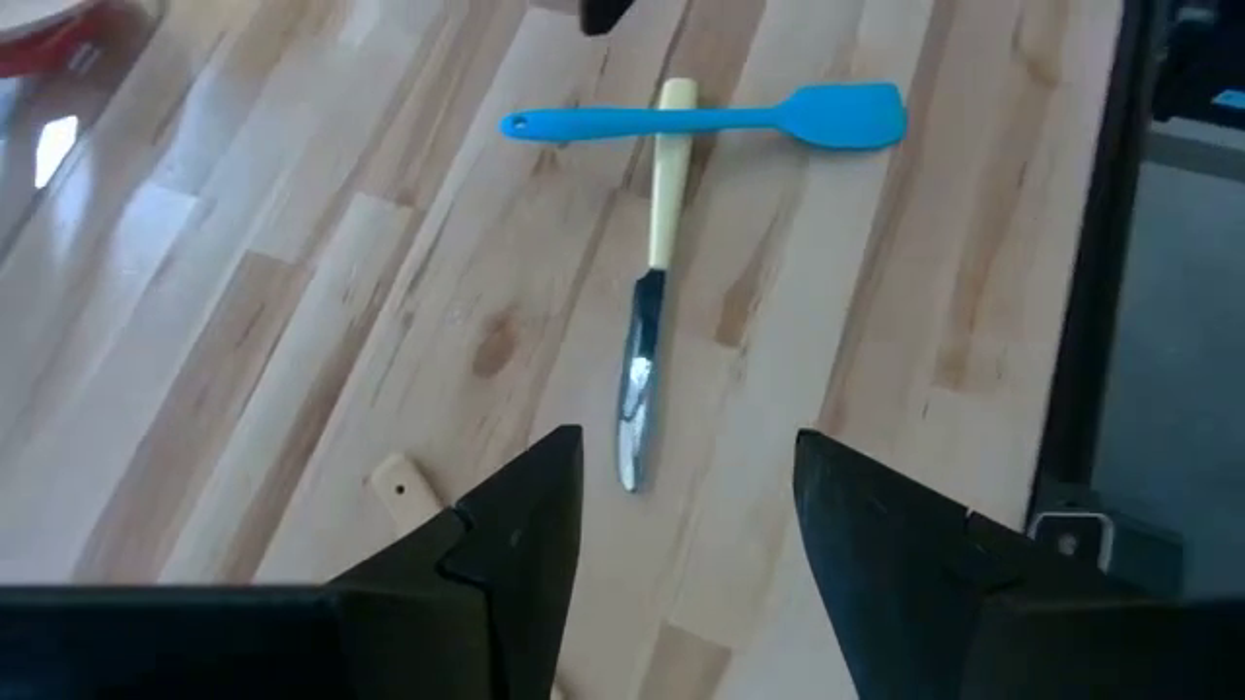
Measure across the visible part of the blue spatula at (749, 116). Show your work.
Actual span ≈ 20.6 cm
Edge pixels: (506, 116), (905, 116)
Span in pixels = 905 - 506 = 399 px
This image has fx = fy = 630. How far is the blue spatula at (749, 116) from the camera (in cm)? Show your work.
Depth = focal length · actual span / span in pixels = 630 · 20.6 / 399 = 32.5 cm
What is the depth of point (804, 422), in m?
0.290
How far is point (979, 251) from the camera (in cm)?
30.7
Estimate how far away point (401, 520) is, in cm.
28.6
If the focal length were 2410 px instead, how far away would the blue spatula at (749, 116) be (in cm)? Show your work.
Depth = focal length · actual span / span in pixels = 2410 · 20.6 / 399 = 124.4 cm
